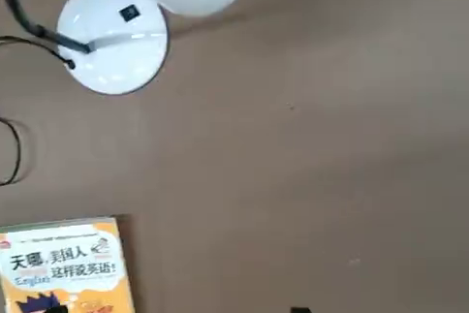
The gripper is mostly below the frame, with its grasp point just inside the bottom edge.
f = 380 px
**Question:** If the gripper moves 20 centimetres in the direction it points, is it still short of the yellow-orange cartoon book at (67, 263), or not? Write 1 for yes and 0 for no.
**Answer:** 1

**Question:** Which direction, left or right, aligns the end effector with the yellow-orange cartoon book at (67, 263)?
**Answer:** left

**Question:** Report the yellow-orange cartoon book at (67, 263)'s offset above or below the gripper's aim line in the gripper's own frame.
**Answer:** down 9.1 centimetres

